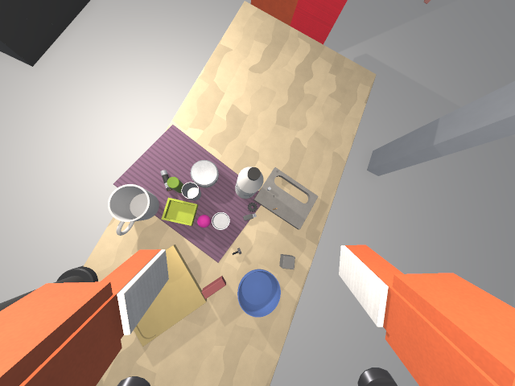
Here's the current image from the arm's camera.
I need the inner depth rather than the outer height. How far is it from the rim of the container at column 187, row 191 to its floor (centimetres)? 6.6 centimeters.
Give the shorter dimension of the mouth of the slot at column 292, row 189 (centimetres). 4.0 centimeters.
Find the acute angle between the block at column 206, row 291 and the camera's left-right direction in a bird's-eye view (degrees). 31 deg.
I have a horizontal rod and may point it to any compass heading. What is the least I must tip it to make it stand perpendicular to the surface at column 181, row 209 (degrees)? 90 deg.
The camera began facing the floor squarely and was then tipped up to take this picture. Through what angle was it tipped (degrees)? 13 deg.
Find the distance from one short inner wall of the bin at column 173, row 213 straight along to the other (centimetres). 7.5 centimeters.
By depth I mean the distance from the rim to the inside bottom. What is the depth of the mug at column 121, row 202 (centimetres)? 8.8 centimeters.
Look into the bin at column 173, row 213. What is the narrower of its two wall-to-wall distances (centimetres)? 5.5 centimeters.
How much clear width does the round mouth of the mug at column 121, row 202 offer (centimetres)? 8.8 centimeters.
